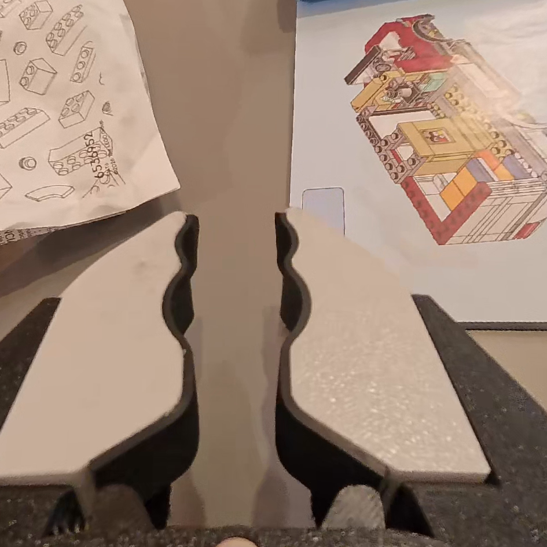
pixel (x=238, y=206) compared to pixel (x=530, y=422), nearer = pixel (x=530, y=422)
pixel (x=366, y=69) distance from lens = 22.4 cm
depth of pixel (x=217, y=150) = 22.2 cm
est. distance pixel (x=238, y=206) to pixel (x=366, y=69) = 9.3 cm
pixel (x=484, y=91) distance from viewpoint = 20.7 cm
